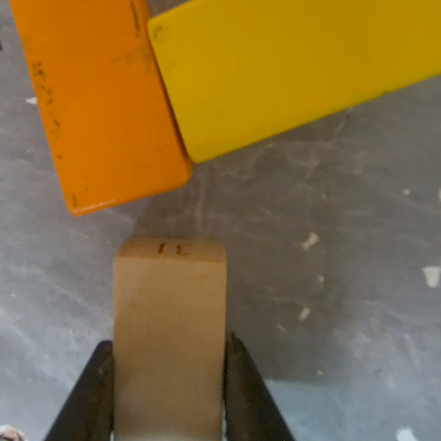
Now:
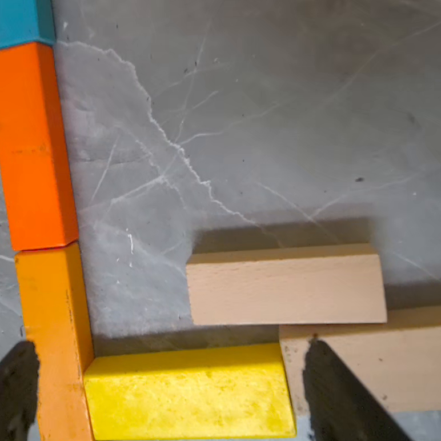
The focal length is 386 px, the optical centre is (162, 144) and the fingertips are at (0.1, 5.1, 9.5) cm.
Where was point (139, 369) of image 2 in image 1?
out of view
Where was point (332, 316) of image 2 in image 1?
out of view
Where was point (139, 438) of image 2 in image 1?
[297, 120]
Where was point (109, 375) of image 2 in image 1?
out of view
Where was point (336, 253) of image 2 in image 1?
out of view
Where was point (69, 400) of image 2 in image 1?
[125, 91]
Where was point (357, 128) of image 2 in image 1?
out of view
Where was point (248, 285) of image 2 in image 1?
out of view
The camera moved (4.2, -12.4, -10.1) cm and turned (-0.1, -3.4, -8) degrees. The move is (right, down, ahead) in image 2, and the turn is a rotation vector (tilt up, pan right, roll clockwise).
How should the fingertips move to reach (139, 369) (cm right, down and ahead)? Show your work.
In image 1: out of view, so can't triangulate
Estimated depth ≈ 17.4 cm
Right of the camera ≈ -1.0 cm
Down from the camera ≈ 9.5 cm
Offset = (right, down, depth) - fingertips = (-1.0, 9.5, 17.4) - (0.1, 5.1, 9.5) = (-1.1, 4.4, 7.9) cm
Would the fingertips close on that exact spot? no
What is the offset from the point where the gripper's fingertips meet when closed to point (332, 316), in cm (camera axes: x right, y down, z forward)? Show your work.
In image 1: out of view, so can't triangulate
Estimated depth ≈ 15.2 cm
Right of the camera ≈ 6.7 cm
Down from the camera ≈ 6.3 cm
Offset = (right, down, depth) - fingertips = (6.7, 6.3, 15.2) - (0.1, 5.1, 9.5) = (6.6, 1.2, 5.7) cm
Would the fingertips close on that exact spot? no
